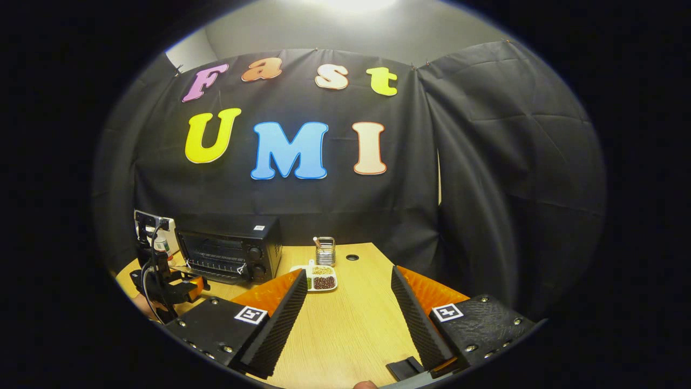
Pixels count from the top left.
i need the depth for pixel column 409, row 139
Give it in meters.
Roughly 0.878 meters.
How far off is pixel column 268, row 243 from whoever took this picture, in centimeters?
Roughly 45.4 centimeters.
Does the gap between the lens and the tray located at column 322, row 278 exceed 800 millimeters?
Nope.
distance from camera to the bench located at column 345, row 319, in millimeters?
Roughly 330 millimeters.
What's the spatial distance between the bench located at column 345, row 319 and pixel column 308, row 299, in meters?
Roughly 0.134 meters.
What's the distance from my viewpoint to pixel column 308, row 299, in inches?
Roughly 16.1 inches.
